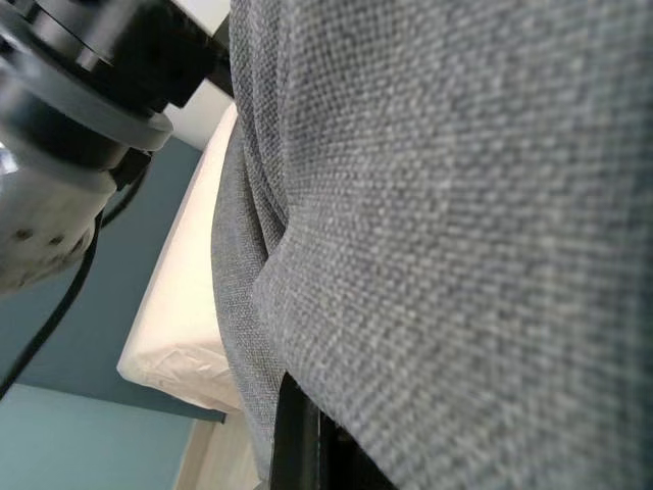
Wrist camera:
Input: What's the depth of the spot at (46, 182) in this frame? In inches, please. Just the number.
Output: 5.4
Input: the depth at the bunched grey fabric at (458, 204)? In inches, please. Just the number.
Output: 2.4
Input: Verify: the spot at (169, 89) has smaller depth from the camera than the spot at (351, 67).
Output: no
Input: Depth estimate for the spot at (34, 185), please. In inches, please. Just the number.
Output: 5.4
